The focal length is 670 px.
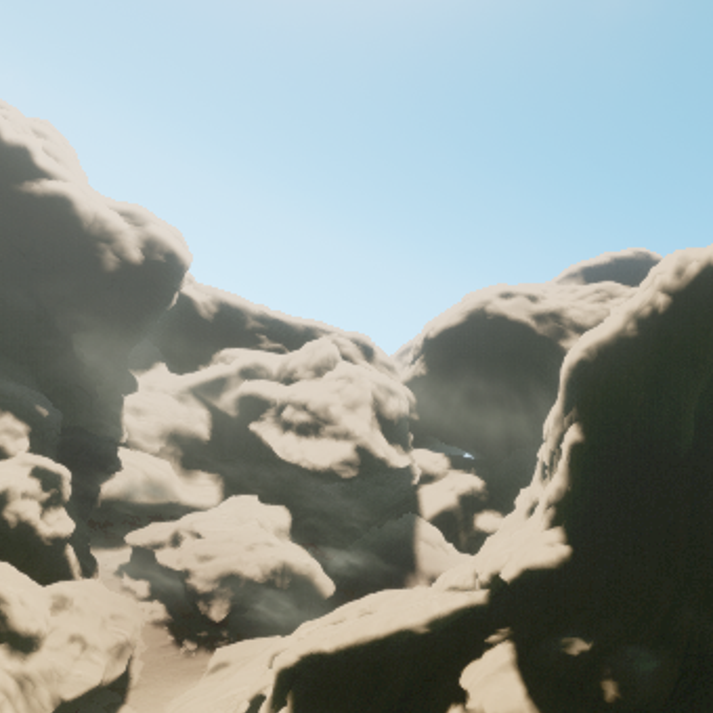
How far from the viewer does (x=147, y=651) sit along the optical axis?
60689 mm

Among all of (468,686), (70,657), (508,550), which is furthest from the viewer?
(70,657)

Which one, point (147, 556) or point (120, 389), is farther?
point (120, 389)

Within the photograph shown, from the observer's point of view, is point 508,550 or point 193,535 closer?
point 508,550

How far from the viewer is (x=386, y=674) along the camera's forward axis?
32.2 meters

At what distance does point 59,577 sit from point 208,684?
15838 mm

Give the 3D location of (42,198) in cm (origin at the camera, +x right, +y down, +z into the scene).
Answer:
(-3351, -1811, 8007)

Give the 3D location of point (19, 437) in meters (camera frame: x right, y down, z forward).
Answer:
(-26.98, 6.07, 63.34)

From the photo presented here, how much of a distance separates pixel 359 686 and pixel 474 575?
8865 mm

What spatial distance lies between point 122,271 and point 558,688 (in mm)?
67813

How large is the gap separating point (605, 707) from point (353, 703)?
36.3 ft

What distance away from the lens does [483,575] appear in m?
34.1

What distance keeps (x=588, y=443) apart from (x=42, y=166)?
7359 centimetres

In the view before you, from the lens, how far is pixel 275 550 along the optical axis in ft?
237

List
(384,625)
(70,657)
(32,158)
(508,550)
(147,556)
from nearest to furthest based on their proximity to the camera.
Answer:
(384,625)
(508,550)
(70,657)
(147,556)
(32,158)

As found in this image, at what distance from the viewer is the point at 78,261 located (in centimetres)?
8122

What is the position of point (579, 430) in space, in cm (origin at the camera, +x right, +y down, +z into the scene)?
(1161, 375, 3356)

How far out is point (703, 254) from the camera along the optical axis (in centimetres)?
3098

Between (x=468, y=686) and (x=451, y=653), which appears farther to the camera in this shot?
(x=451, y=653)

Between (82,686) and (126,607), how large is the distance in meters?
8.73

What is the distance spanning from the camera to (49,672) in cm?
4821

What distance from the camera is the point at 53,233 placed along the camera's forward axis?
80.8 m

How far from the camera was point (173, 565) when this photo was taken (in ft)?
225
